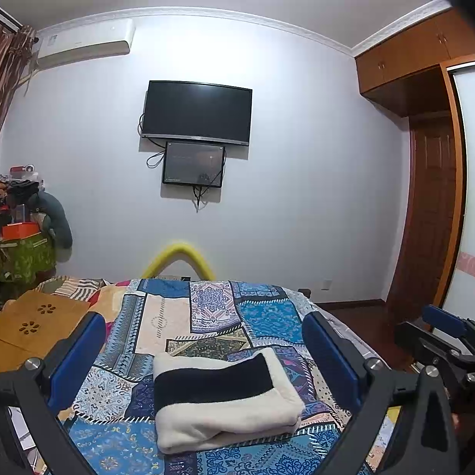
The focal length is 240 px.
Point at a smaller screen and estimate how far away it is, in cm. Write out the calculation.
Location: (194, 164)
Edge pixels: (164, 161), (222, 166)
Apparent size = sqrt((222 - 164)^2 + (166 - 161)^2) = 58 px
True size: about 38.3 cm
Distance = focal length * true size / apparent size = 240 * 38.3 / 58 = 158.5 cm
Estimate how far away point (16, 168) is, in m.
1.217
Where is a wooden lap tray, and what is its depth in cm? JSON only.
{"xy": [27, 333], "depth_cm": 56.9}
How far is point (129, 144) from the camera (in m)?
1.485
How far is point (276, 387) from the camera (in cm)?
31.3
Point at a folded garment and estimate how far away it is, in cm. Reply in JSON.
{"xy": [223, 398], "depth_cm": 30.7}
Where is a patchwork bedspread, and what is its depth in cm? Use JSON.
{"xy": [265, 318], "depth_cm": 79.4}
